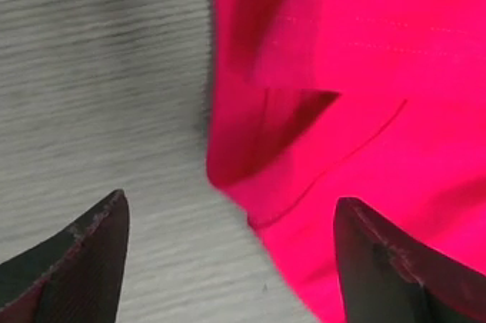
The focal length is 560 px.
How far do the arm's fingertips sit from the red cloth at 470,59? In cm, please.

Around 8.6 cm.

